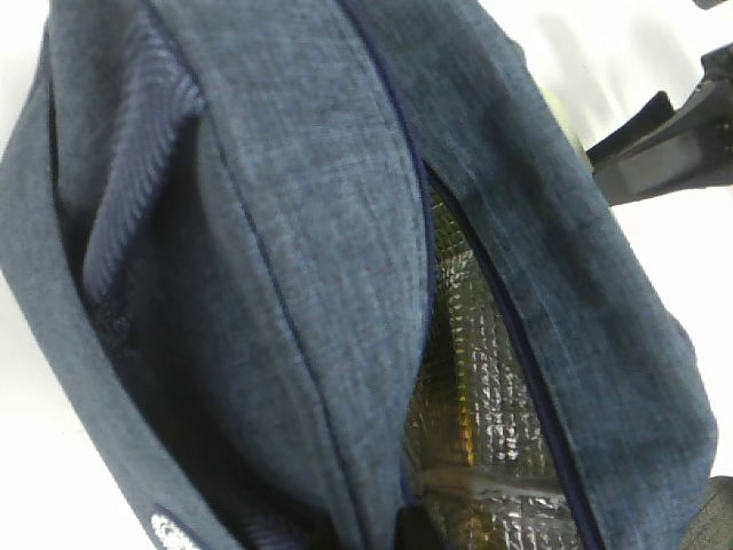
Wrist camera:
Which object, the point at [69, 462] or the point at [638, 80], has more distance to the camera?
The point at [638, 80]
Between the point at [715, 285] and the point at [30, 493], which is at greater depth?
The point at [715, 285]
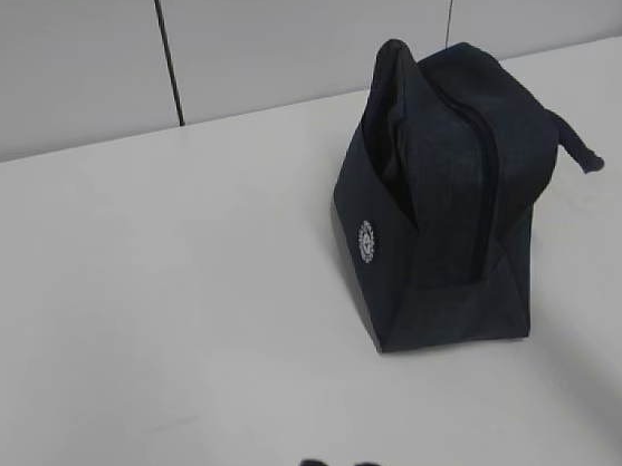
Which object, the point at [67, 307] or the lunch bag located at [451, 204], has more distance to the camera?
The point at [67, 307]
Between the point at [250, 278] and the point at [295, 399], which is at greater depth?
The point at [250, 278]
